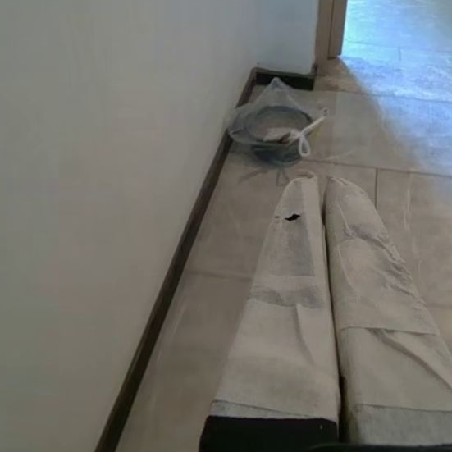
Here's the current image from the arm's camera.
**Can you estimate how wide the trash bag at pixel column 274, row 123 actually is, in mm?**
Best guess: 193 mm.

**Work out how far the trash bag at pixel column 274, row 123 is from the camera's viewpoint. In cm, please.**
123.5 cm or so.

